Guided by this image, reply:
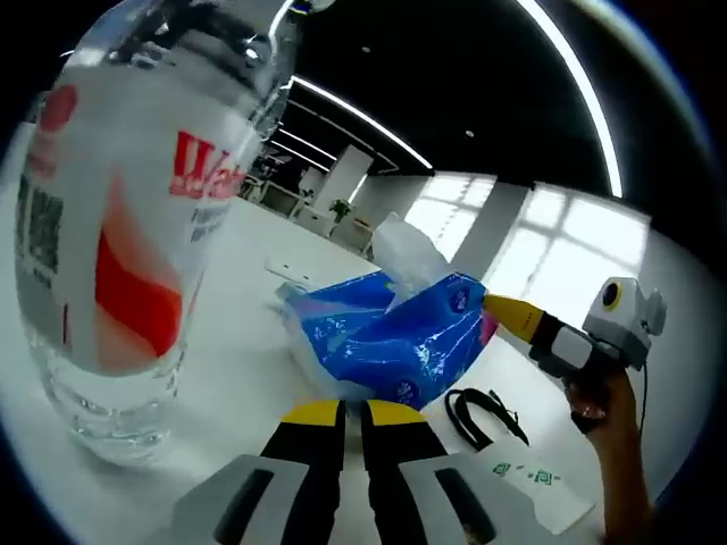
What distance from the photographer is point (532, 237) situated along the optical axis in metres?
2.479

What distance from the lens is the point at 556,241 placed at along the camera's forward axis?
2.170 m

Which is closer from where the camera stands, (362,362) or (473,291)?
(362,362)

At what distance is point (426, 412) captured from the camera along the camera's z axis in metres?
0.199

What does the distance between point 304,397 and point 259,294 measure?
130mm

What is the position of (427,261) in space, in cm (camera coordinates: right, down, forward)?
(4.6, -1.7, 16.0)

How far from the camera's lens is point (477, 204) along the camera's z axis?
133.47 inches

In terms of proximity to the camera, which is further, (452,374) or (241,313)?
(241,313)

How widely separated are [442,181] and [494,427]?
4.941 meters

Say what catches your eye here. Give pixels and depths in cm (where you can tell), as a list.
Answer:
- coiled black cable [483, 414]
- blue tissue pack [392, 341]: 12.6 cm
- clear water bottle [114, 227]
- green logo [542, 478]
- white table [227, 375]: 11.9 cm

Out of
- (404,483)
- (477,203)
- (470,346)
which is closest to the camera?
(404,483)

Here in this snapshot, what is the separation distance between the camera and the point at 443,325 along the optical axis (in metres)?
0.144

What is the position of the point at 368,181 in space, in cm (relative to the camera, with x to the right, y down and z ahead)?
(21.8, -282.3, 596.2)

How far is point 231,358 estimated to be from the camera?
0.438 feet

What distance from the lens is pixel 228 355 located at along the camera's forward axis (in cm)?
13.4

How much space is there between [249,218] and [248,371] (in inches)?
18.60

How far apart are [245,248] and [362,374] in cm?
29.2

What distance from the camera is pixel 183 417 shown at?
0.077m
